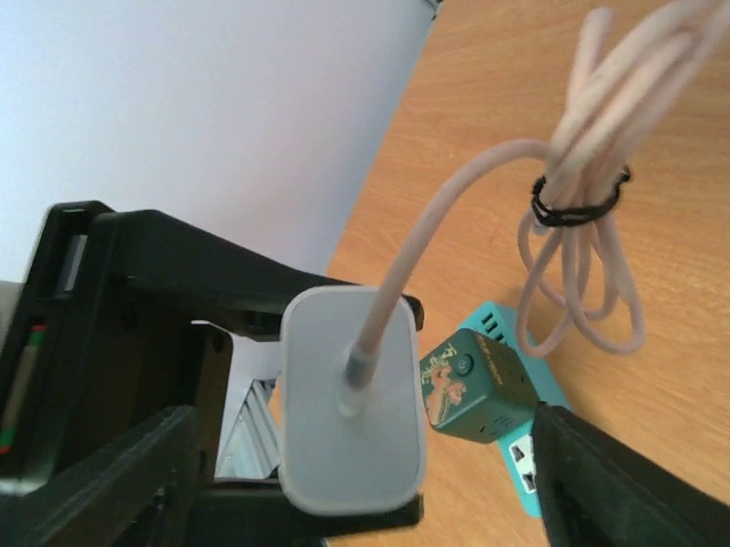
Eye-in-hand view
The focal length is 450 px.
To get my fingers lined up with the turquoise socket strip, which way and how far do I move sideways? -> 12.9 cm to the right.
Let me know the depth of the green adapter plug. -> Approximately 27.6 cm.
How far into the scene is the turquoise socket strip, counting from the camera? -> Approximately 32.2 cm.
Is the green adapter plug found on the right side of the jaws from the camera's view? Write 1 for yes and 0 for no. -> 1
